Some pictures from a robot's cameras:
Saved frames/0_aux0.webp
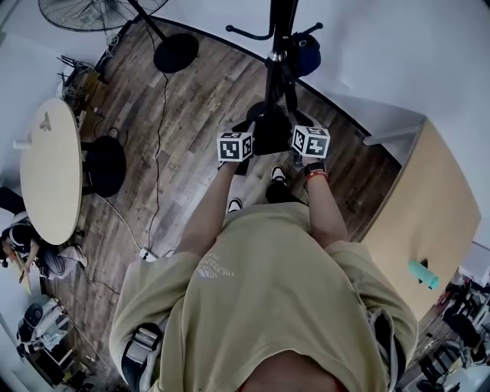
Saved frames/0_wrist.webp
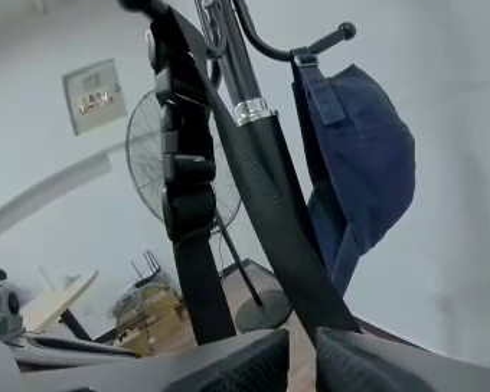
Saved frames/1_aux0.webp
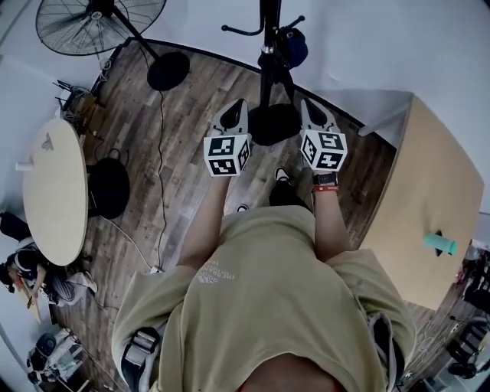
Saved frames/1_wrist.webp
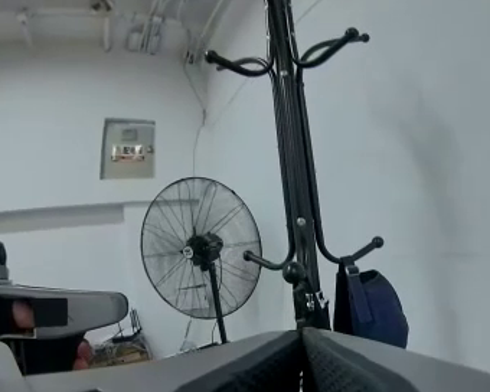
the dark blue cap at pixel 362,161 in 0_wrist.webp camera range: 17 cm
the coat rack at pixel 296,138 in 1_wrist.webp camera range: 34 cm
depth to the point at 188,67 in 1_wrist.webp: 282 cm
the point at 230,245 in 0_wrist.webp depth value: 141 cm
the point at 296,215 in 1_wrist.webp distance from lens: 33 cm
